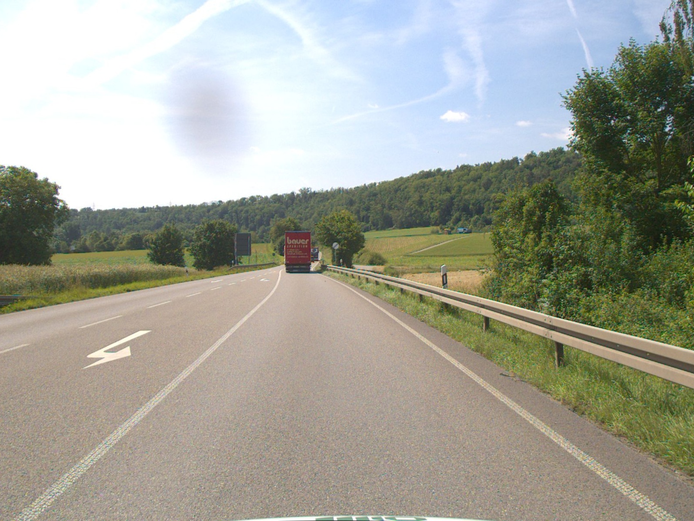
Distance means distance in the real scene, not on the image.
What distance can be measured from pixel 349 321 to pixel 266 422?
10.4 meters

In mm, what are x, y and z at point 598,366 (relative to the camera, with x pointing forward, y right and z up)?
(8284, 2951, -1187)

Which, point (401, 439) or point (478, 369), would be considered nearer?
point (401, 439)

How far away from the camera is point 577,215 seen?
23.0 meters

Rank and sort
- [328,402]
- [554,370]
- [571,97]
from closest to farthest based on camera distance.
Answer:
[328,402], [554,370], [571,97]

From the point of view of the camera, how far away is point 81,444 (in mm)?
5753

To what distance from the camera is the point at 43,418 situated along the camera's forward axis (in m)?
6.67

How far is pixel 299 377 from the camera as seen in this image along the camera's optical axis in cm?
907

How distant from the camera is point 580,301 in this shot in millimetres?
19217

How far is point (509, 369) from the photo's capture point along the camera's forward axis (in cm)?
976

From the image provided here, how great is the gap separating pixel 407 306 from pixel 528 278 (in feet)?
14.4

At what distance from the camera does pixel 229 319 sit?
1703 cm

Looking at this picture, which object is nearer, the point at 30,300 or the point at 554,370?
the point at 554,370

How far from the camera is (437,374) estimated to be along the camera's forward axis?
9349 mm

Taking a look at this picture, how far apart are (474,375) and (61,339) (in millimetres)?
8247

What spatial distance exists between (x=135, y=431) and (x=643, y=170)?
86.6ft

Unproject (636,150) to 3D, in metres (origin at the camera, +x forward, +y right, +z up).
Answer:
(28.60, 11.76, 4.24)

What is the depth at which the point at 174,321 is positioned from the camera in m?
16.4

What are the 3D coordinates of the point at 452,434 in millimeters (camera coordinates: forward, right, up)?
(6162, 924, -1451)

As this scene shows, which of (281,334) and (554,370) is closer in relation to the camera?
(554,370)

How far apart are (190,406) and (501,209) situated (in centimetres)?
1932

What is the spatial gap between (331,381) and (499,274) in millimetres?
17839

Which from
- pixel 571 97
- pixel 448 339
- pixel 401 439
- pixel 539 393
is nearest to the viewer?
pixel 401 439
